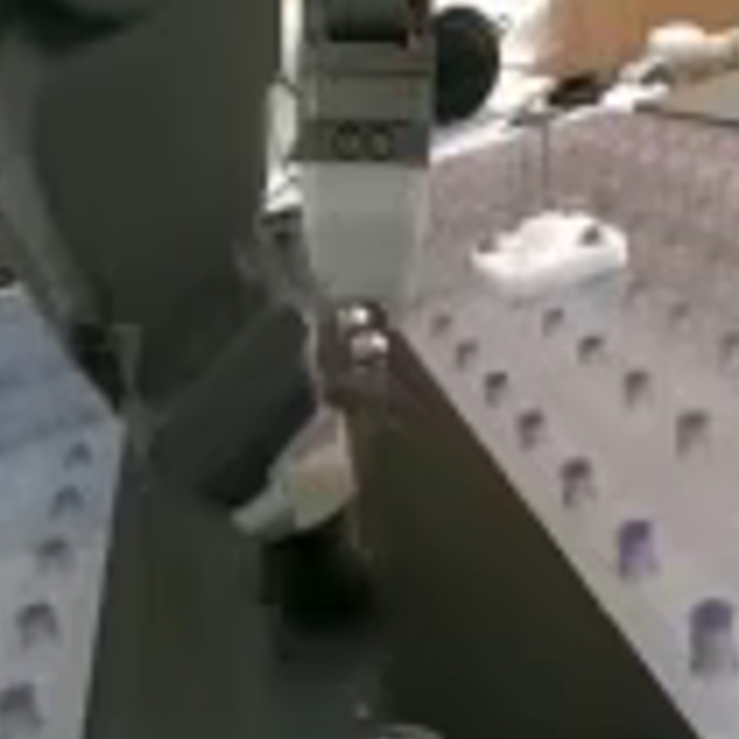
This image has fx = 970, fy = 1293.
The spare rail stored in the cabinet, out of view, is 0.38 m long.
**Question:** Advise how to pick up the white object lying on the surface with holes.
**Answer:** Grip it gently by its sides and lift it straight up.

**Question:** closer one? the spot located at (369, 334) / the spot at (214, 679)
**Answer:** the spot at (214, 679)

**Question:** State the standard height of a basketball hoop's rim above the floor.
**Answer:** A standard basketball rim is about 3.05 m above the floor.

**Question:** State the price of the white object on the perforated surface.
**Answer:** Can't tell from the photo.

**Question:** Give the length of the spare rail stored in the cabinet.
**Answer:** The spare rail is 0.38 m long.

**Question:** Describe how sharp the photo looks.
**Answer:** Blurry and low resolution.

